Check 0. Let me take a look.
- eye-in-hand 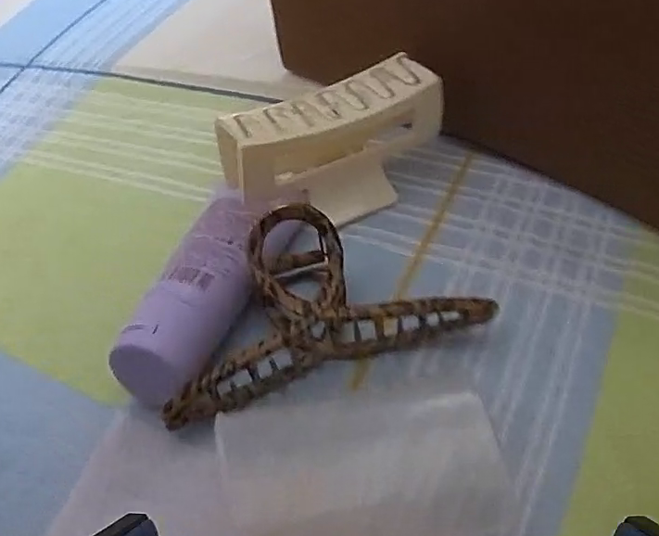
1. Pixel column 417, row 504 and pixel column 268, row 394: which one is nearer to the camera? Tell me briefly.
Pixel column 417, row 504, it seems.
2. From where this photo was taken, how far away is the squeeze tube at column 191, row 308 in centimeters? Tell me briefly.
The squeeze tube at column 191, row 308 sits about 22.1 cm away.
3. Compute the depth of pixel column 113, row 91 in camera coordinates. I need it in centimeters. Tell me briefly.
Its depth is about 36.9 cm.
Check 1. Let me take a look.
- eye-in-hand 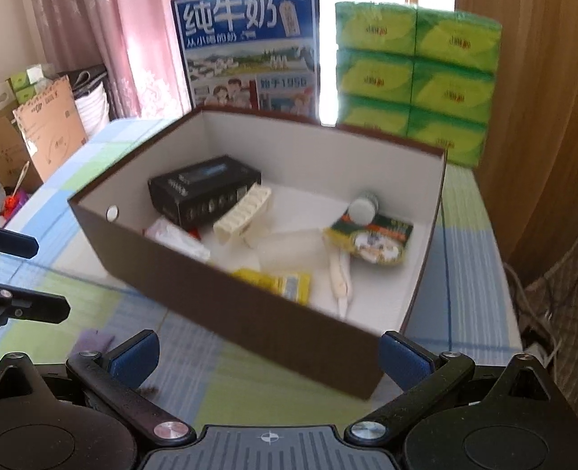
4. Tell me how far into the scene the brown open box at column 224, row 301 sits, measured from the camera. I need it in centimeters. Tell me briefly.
It's roughly 25.6 cm from the lens.
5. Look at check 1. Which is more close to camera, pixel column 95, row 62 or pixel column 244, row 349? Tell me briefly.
I'd say pixel column 244, row 349.
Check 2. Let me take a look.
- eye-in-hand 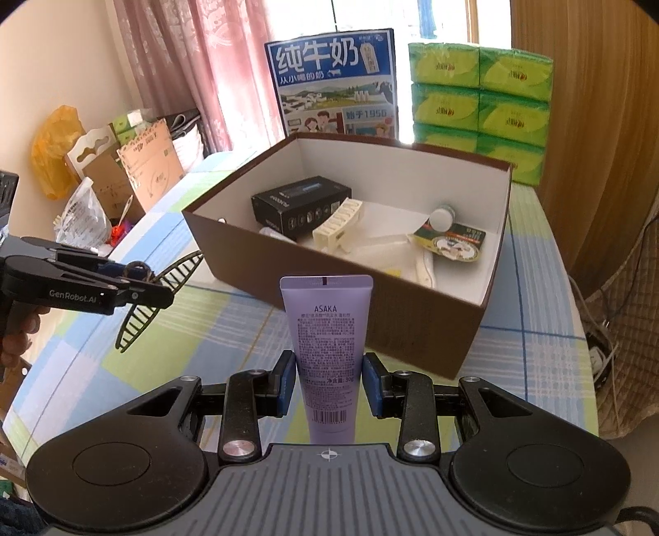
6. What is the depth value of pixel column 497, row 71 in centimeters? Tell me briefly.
It's roughly 37.5 cm from the lens.
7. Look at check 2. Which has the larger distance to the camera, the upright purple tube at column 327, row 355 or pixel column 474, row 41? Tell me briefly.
Pixel column 474, row 41, it's more distant.
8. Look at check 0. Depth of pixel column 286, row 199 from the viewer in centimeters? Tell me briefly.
26.2 cm.
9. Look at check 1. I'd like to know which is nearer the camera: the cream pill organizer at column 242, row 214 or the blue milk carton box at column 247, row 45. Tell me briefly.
The cream pill organizer sits closer.
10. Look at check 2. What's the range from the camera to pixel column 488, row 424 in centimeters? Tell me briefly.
Roughly 6.1 cm.
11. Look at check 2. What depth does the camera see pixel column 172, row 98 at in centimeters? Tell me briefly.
147.2 cm from the camera.
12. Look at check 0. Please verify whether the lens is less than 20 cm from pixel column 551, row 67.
no
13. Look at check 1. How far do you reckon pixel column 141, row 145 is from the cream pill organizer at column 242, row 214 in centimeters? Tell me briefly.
15.8 cm or so.
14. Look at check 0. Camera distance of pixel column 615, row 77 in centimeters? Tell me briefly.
Around 22.3 cm.
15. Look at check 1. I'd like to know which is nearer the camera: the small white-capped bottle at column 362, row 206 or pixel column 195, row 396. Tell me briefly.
Pixel column 195, row 396 is closer to the camera.
